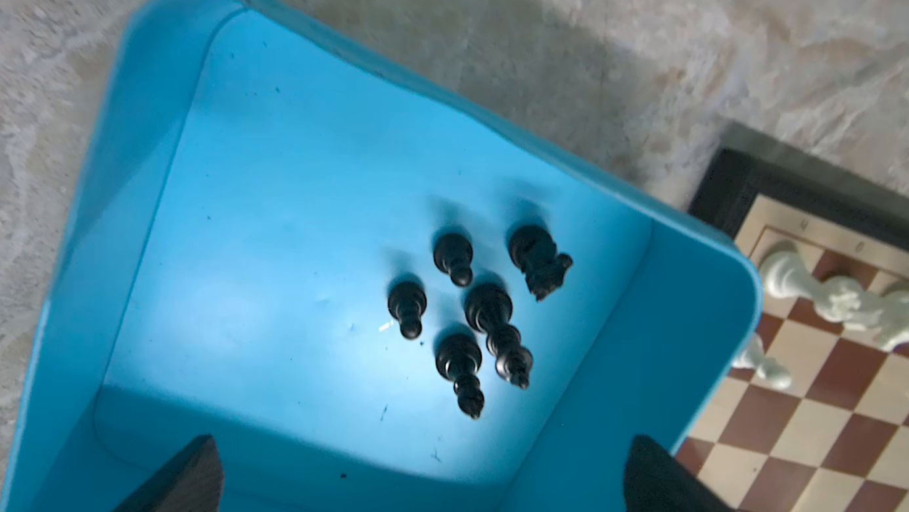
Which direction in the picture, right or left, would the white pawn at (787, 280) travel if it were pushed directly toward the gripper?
left
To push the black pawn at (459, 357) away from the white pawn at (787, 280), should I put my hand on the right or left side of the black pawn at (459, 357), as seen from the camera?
right
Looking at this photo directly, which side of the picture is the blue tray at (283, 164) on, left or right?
left
